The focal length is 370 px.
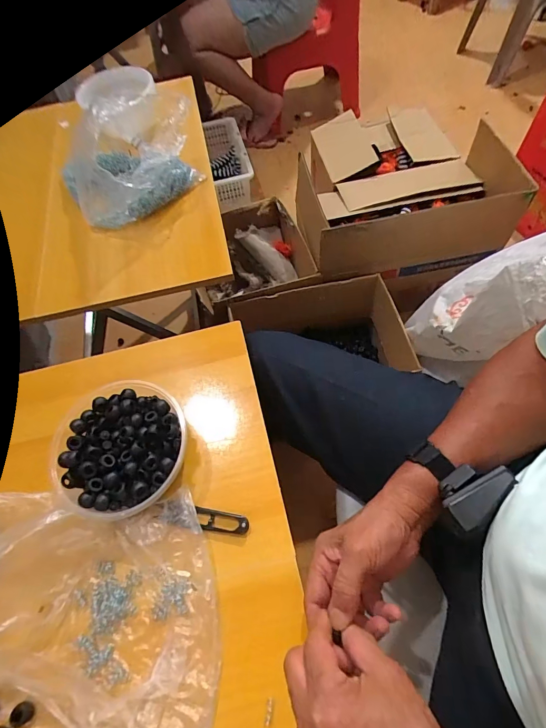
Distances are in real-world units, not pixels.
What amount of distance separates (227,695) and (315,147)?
121.7cm

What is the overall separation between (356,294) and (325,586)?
68.5 centimetres

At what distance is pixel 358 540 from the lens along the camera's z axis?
1.050 ft

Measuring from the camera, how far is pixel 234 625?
35.5cm

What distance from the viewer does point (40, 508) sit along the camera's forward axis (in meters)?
0.397

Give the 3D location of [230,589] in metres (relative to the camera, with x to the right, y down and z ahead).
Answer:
(-0.042, 0.223, 0.369)

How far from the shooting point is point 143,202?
0.602 metres

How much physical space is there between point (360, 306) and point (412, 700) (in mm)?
782

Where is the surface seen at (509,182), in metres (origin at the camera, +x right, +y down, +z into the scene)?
(0.514, -0.395, 0.811)

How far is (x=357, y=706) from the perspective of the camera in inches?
9.19

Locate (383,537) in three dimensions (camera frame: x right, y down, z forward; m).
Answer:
(0.095, 0.148, 0.320)

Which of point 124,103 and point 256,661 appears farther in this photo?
point 124,103

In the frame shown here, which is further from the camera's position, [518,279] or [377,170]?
[377,170]

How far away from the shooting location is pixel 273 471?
417 millimetres

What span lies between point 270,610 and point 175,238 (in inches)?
20.83

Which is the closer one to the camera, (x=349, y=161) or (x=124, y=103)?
(x=124, y=103)

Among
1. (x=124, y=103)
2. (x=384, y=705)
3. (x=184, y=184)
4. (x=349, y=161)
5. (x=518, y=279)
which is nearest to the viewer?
(x=384, y=705)

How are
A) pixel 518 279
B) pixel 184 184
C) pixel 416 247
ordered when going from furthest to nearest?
pixel 416 247 → pixel 184 184 → pixel 518 279

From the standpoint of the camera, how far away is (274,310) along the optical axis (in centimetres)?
90.4

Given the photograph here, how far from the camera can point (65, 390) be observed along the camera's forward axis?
486mm

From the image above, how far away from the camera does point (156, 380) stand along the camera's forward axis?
0.485 meters

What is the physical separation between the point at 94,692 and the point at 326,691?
0.231m

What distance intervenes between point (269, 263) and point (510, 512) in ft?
2.753
